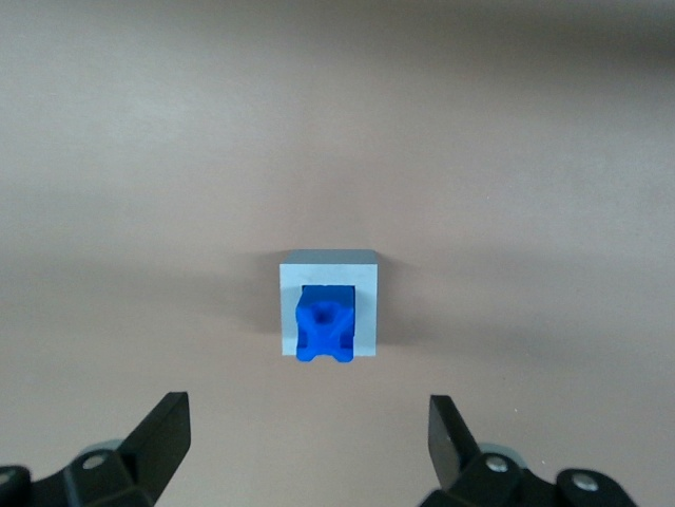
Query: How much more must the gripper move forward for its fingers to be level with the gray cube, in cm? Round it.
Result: 22 cm.
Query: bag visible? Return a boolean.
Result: False
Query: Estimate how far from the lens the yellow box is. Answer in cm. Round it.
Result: Not in frame.
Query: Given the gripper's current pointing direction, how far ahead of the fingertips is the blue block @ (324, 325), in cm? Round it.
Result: 16 cm.
